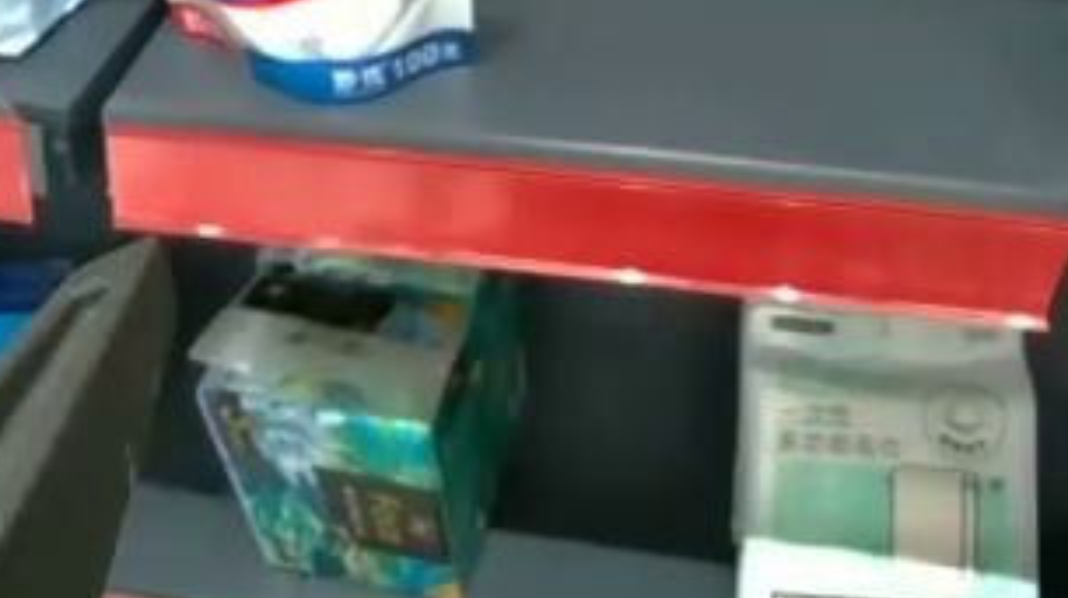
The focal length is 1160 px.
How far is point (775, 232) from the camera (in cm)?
40.3
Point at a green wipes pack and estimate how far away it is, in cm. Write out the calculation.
Pixel: (891, 564)
Edges: (736, 503), (1033, 516)
Span in the image = sqrt((1033 - 736)^2 + (516 - 503)^2) = 297 px
Real span ≈ 17.1 cm
Distance from the camera = focal length * real span / span in the image = 1160 * 17.1 / 297 = 66.8 cm
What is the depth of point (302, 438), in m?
0.609
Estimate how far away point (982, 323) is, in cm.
40.5
